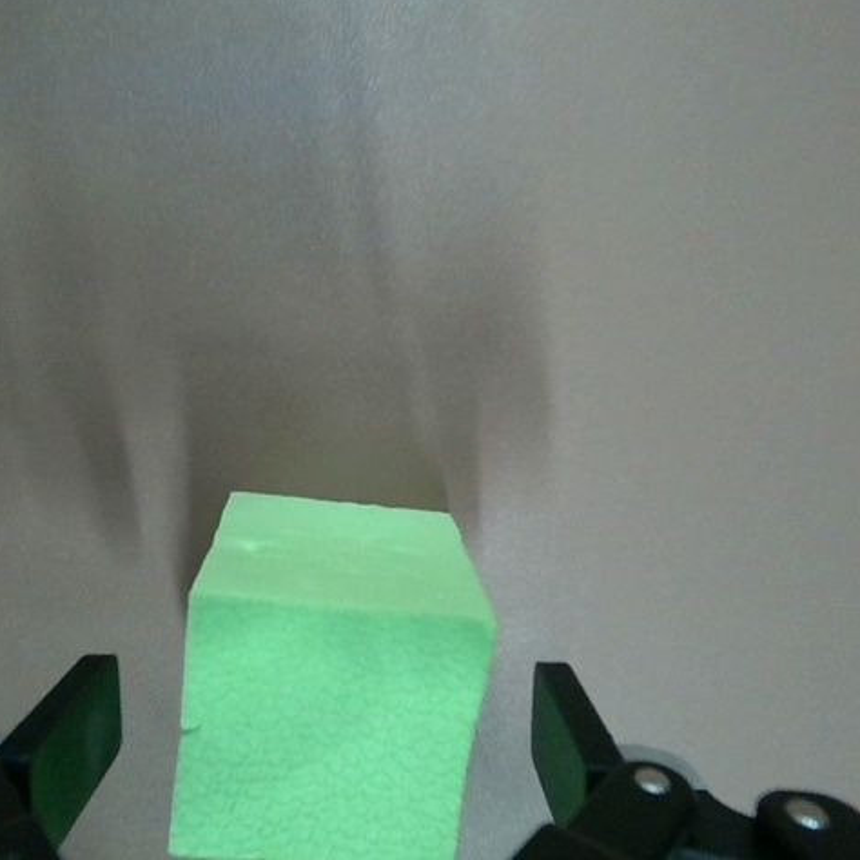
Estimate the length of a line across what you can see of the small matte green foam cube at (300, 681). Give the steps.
Real size ≈ 5.8 cm
Opposite edges: (185, 672), (482, 697)
Size in the image = sqrt((482 - 185)^2 + (697 - 672)^2) = 298 px
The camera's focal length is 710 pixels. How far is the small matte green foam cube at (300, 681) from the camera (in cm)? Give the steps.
Depth = focal length * real size / size in the image = 710 * 5.8 / 298 = 13.8 cm
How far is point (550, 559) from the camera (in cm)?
19.9
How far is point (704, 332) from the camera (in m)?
0.19
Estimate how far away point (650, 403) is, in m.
0.19
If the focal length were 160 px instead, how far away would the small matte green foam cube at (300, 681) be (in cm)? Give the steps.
Depth = focal length * real size / size in the image = 160 * 5.8 / 298 = 3.1 cm
